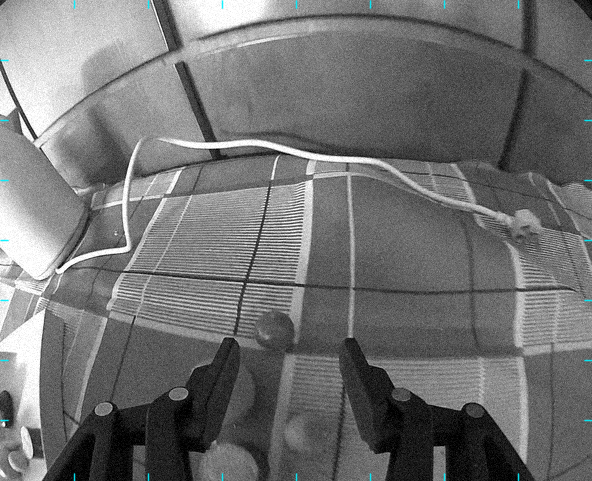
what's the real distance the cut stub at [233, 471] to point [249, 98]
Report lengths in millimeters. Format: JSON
{"value_mm": 323}
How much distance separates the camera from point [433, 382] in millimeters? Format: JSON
{"value_mm": 127}
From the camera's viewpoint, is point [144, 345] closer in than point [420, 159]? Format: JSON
{"value": true}
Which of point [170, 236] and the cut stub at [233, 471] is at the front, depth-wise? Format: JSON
{"value": "cut stub at [233, 471]"}
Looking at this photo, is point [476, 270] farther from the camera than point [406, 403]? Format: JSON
{"value": true}
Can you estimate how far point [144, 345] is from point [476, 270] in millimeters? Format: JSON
{"value_mm": 253}
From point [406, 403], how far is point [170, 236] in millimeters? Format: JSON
{"value_mm": 240}
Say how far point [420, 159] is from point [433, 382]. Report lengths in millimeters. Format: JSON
{"value_mm": 249}
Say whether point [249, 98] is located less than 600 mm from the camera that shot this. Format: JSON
{"value": true}
